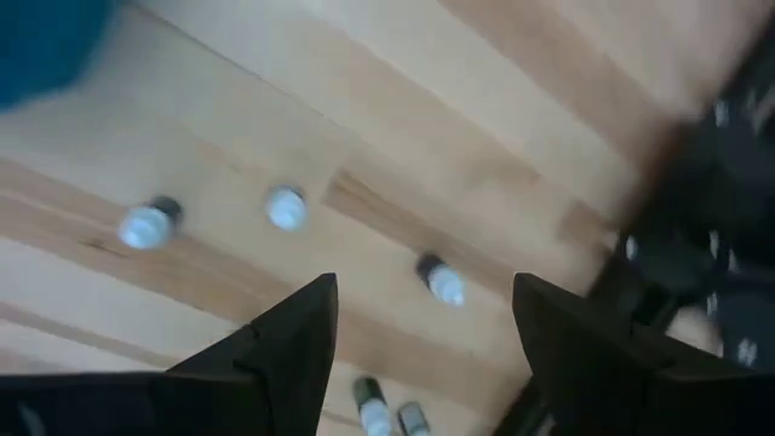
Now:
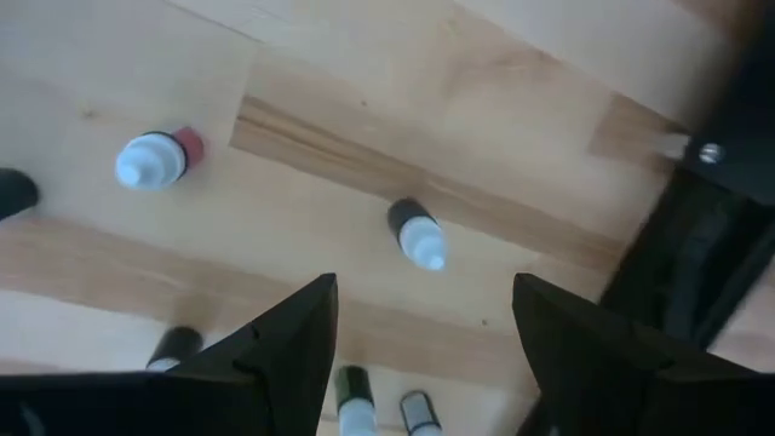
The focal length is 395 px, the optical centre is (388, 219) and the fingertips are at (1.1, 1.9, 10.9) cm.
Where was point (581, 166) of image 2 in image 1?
[550, 245]
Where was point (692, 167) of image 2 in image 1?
[620, 257]
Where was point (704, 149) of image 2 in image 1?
[628, 245]
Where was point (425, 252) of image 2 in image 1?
[450, 292]
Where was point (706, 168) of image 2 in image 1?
[629, 259]
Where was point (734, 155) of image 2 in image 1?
[647, 252]
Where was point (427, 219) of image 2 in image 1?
[447, 269]
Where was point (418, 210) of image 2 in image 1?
[440, 262]
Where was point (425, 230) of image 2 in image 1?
[448, 277]
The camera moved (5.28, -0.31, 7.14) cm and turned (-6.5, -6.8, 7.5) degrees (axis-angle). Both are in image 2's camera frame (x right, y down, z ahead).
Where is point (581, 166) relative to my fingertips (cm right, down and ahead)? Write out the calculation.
In image 1: (550, 245)
Lens distortion: small
Without the rotation = (550, 245) rotated by (6.5, 6.8, -7.5) degrees = (607, 175)
Parallax in x = 607 − 581 = 26 px
Pixels from centre = 607 − 388 = 219 px
Depth = (focal length × move right − pixels from centre × move ahead) ÷ parallax = (395 × 5.28 − 219 × 7.14) ÷ 26 = (2085.6 − 1563.66) ÷ 26 = 521.94 ÷ 26 = 20.1 cm
Right of the camera = (x − centre x) × depth ÷ focal length = (581 − 388) × 20.1 ÷ 395 = 9.8 cm
Down from the camera = (y − centre y) × depth ÷ focal length = (166 − 219) × 20.1 ÷ 395 = -2.7 cm
Offset = (right, down, depth) − fingertips = (9.8, -2.7, 20.1) − (1.1, 1.9, 10.9) = (8.7, -4.6, 9.2) cm
If I closed now, would that point be between the fingertips? no
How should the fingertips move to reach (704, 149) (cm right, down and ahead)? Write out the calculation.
In image 1: (628, 245)
Lens distortion: small
Without the rotation = (628, 245) rotated by (6.5, 6.8, -7.5) degrees = (697, 163)
Parallax in y = 163 − 149 = 14 px
Pixels from centre = 163 − 219 = -56 px
Depth = (focal length × move down − pixels from centre × move ahead) ÷ parallax = (395 × (-0.31) − (-56) × 7.14) ÷ 14 = (-122.45 − (-399.84)) ÷ 14 = 277.39 ÷ 14 = 19.8 cm
Right of the camera ≈ 16.0 cm
Down from the camera ≈ -3.6 cm
Offset = (right, down, depth) − fingertips = (16.0, -3.6, 19.8) − (1.1, 1.9, 10.9) = (14.9, -5.5, 8.9) cm
If I closed now, would that point be between the fingertips? no
